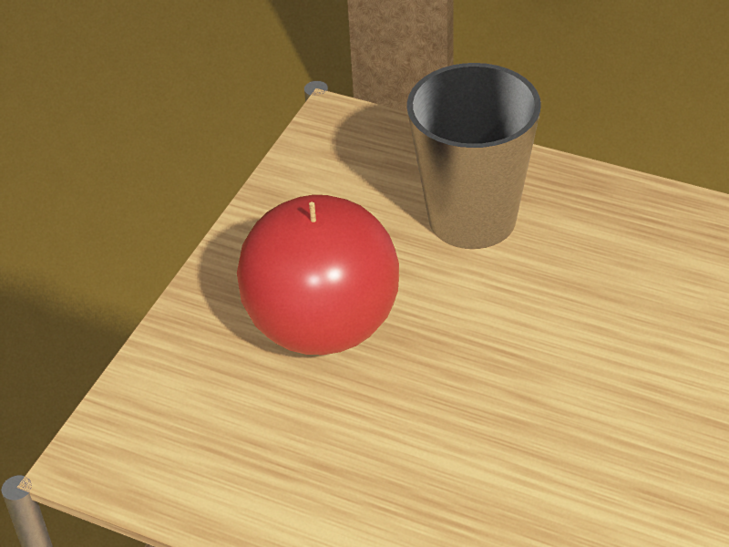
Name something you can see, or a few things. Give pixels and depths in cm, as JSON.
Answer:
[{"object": "cup", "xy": [477, 173], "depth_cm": 72.4}]

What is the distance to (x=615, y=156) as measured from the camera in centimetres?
261.8

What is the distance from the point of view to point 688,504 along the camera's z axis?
0.654 metres

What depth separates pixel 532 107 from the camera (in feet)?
2.412

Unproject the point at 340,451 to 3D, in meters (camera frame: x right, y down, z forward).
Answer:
(-0.011, 0.081, 0.683)

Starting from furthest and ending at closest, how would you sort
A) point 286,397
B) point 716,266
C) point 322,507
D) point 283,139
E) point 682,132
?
point 682,132, point 283,139, point 716,266, point 286,397, point 322,507

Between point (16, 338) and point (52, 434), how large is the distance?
0.213 metres

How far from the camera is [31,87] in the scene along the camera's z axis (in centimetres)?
282.7

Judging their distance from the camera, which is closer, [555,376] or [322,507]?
[322,507]

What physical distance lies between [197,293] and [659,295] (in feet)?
0.757

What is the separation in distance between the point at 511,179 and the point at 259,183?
15.0 cm

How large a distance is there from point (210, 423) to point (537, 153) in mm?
247

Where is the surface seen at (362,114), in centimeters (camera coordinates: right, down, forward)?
(-0.1, -9.0, 85.1)

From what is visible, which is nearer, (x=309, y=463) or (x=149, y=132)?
(x=309, y=463)

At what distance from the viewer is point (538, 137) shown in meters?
2.663

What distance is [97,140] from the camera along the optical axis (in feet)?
8.886

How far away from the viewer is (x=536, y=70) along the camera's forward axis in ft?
9.172

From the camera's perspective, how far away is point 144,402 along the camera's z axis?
0.708 m
